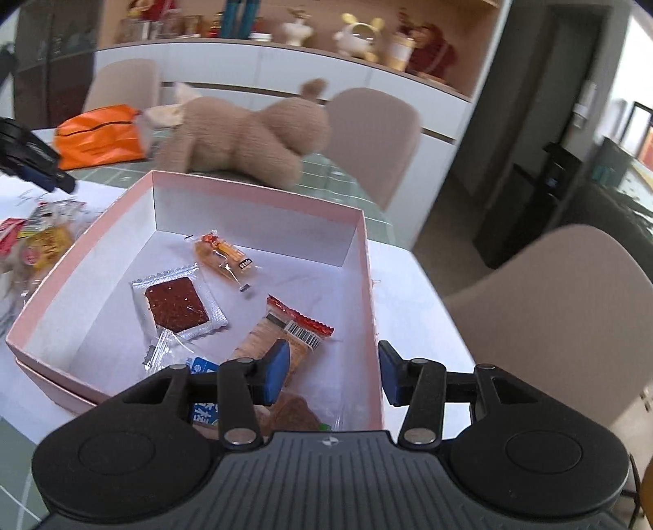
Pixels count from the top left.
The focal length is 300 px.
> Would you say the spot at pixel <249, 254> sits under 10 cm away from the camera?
No.
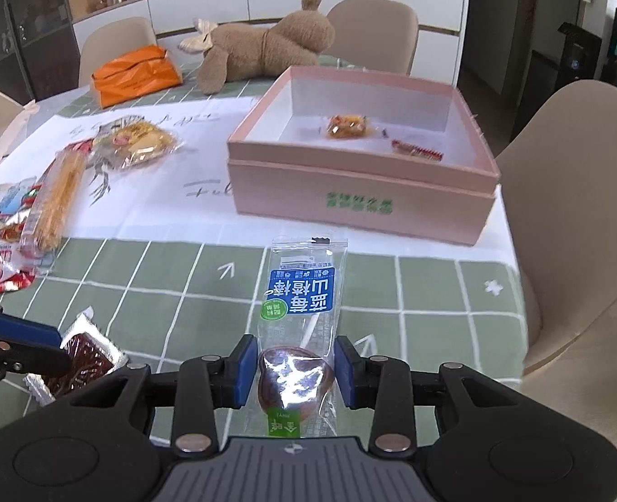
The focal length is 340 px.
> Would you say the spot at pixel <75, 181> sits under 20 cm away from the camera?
No.
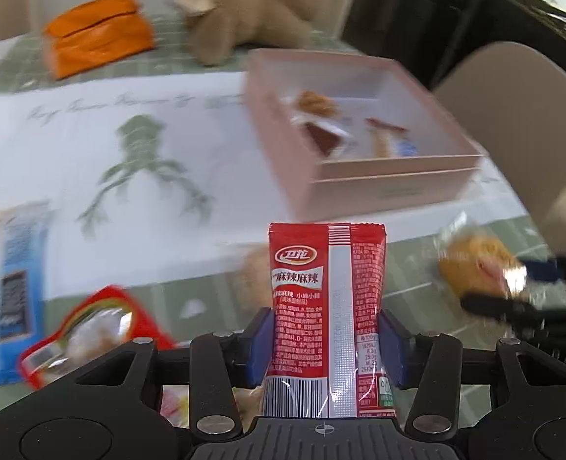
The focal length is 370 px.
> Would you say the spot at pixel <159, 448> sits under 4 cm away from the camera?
No.
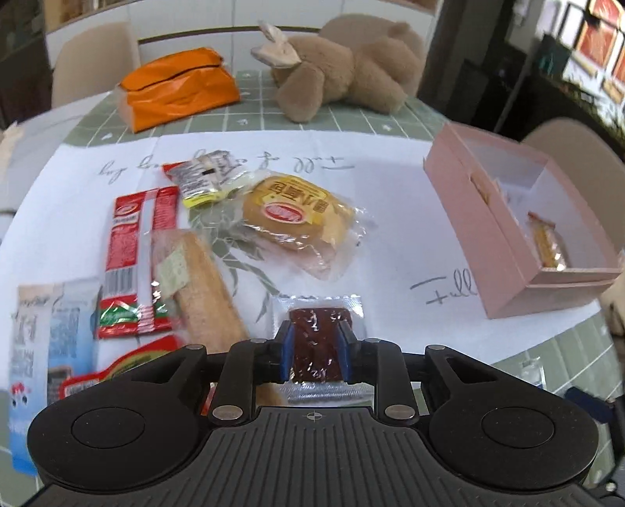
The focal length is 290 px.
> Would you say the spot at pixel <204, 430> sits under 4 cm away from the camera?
No.
